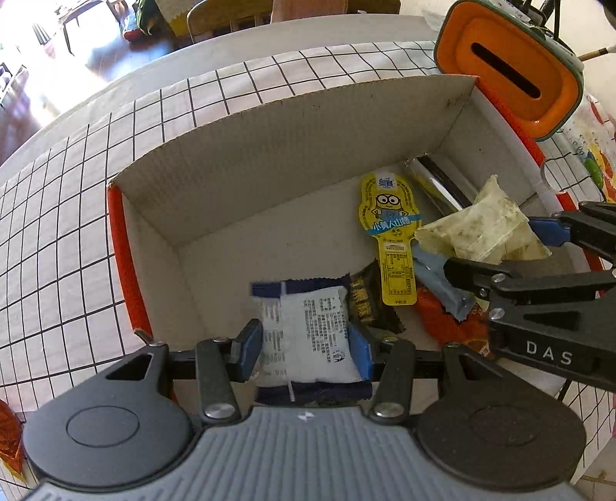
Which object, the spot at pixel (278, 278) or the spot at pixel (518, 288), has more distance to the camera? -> the spot at pixel (278, 278)
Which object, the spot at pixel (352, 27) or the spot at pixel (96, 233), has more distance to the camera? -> the spot at pixel (352, 27)
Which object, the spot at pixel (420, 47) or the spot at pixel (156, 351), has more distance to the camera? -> the spot at pixel (420, 47)
